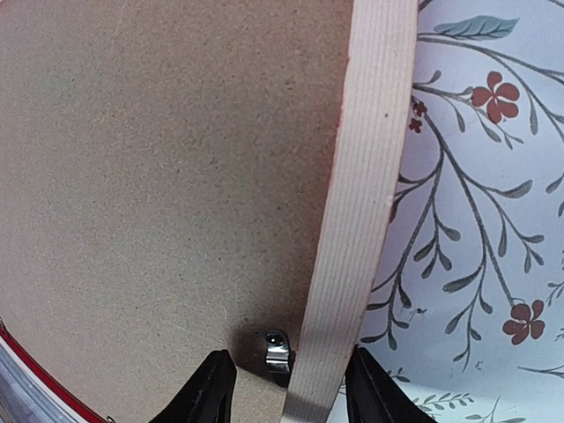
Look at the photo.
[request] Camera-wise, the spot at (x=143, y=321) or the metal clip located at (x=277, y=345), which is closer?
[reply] the metal clip located at (x=277, y=345)
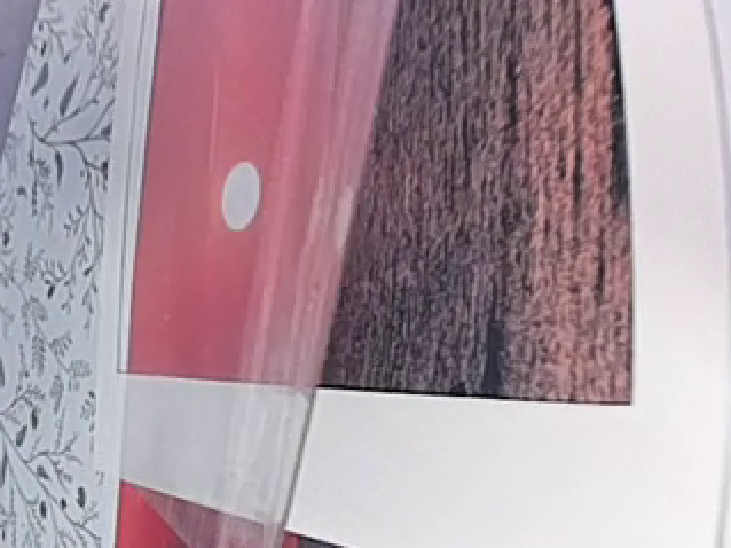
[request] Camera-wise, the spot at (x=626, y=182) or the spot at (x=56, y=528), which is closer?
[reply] the spot at (x=626, y=182)
